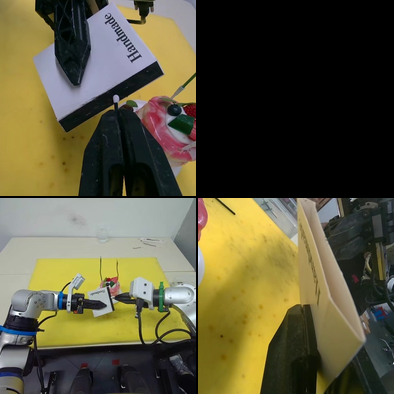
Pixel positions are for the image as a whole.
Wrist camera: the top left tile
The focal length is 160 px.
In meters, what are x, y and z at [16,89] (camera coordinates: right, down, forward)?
(-0.103, -0.011, 0.205)

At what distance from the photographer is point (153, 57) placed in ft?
0.37

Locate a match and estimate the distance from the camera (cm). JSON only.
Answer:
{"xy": [115, 102], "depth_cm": 10.8}

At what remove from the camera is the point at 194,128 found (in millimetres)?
166

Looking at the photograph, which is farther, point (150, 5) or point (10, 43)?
point (10, 43)

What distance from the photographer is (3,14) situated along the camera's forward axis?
0.26 m

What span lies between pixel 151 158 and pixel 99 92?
0.207 feet

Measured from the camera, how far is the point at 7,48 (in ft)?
0.76

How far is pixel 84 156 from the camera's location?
6.5 centimetres

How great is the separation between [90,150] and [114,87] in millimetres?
59

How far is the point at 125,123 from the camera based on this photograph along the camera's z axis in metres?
0.08

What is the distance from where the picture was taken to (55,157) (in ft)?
0.59

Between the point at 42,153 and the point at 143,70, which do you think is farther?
the point at 42,153

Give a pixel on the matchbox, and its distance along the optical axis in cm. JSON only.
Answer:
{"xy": [100, 77], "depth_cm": 11.8}

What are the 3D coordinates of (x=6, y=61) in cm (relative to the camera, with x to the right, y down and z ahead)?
(-12.5, -5.0, 22.0)

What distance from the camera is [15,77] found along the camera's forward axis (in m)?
0.21

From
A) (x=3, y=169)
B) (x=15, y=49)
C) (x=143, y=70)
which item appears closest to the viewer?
(x=143, y=70)

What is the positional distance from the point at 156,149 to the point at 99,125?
27mm

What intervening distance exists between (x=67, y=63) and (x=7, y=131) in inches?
4.45

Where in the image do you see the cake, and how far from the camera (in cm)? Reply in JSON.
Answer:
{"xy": [175, 129], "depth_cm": 17.1}
